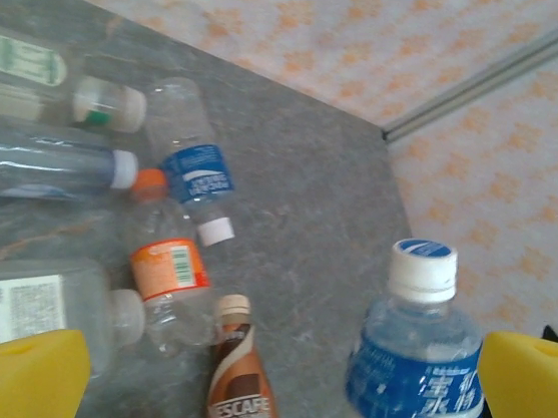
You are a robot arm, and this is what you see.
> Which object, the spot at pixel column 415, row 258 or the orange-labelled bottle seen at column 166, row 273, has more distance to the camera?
The orange-labelled bottle seen at column 166, row 273
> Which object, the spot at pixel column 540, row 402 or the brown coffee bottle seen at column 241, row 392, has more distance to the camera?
The brown coffee bottle seen at column 241, row 392
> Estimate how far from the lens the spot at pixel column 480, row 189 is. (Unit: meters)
~0.743 meters
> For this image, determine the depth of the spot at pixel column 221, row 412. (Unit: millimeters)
~309 millimeters
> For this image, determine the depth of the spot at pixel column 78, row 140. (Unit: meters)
~0.290 meters
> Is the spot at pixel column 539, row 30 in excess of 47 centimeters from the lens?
Yes
